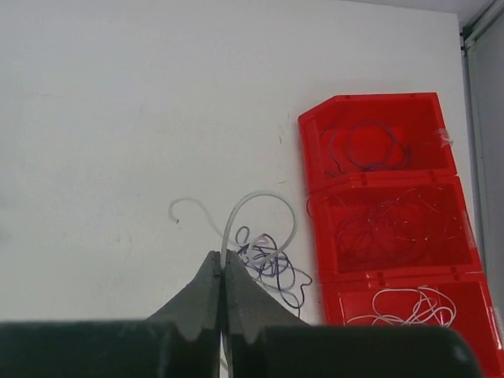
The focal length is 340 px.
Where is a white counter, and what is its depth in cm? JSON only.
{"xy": [76, 132], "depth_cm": 51.7}
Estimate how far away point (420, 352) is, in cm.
3.2
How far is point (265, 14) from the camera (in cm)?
58.2
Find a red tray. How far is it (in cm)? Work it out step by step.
Position in the image: (383, 185)
Edge pixels: (316, 266), (471, 228)
Apparent size = sqrt((471 - 316)^2 + (266 - 228)^2) = 160 px
Actual size: about 18.5 cm
Depth = focal length * actual size / apparent size = 340 * 18.5 / 160 = 39.3 cm
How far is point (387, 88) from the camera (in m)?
0.548
